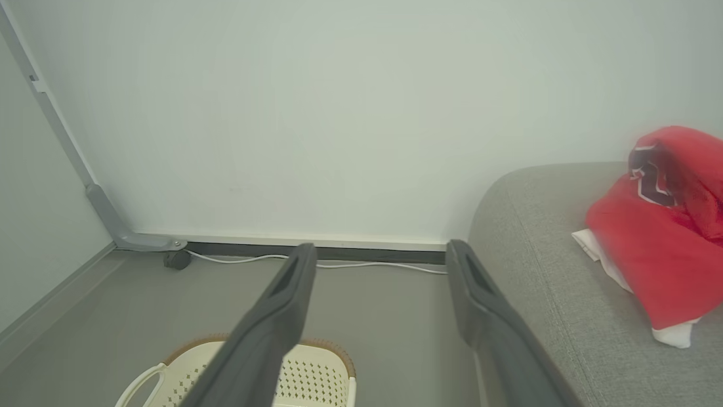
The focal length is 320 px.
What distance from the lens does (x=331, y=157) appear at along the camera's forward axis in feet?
2.55

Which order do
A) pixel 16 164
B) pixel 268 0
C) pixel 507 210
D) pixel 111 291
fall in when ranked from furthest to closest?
1. pixel 111 291
2. pixel 16 164
3. pixel 268 0
4. pixel 507 210

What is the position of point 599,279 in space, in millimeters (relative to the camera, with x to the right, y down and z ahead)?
(226, 72, 290)

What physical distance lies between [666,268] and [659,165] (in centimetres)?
9.3

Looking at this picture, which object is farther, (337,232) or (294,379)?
(337,232)

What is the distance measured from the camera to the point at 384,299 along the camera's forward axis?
785mm

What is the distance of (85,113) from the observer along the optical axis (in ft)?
2.67

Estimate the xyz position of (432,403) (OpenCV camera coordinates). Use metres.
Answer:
(0.126, 0.361, 0.552)

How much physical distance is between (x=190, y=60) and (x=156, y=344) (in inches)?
24.93

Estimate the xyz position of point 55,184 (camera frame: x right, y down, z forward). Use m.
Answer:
(-0.758, -0.046, 0.808)

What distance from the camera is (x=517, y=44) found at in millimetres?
592

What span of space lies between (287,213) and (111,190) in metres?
0.52

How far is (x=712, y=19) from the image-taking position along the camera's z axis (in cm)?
50.7

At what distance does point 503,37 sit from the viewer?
59.1cm

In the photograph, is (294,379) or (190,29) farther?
(190,29)

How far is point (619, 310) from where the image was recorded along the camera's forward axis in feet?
0.84

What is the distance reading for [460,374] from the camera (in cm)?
59.5

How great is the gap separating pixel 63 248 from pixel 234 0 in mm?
745

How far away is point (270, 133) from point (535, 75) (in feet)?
1.88

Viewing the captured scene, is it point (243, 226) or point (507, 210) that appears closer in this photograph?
point (507, 210)

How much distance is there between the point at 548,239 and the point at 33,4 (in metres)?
1.08

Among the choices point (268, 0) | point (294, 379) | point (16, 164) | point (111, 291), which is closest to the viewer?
point (294, 379)

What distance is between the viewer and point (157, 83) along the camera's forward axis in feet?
2.46
